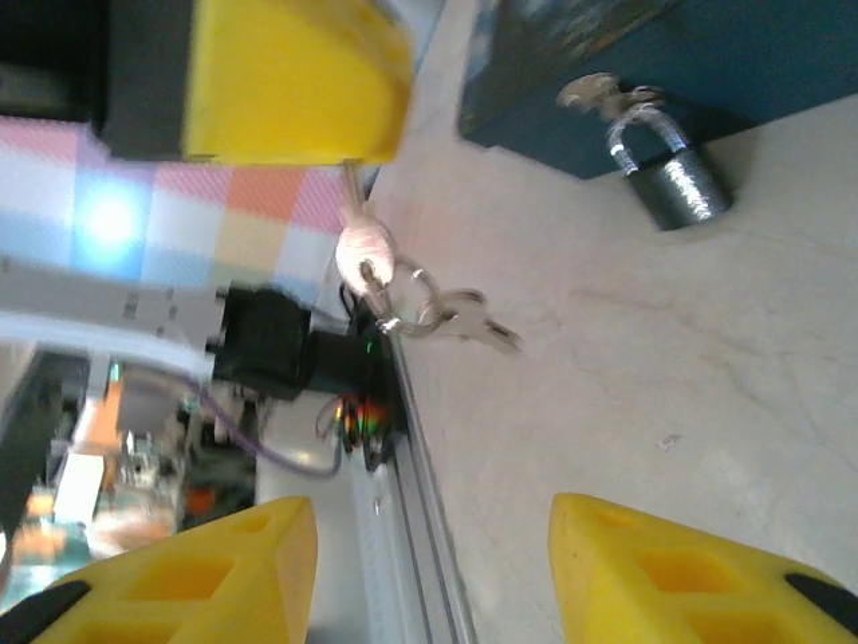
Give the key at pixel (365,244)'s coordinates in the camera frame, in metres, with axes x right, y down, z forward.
(-0.012, -0.016, 0.110)

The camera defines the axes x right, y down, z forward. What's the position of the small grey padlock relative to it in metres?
(0.094, -0.050, 0.194)

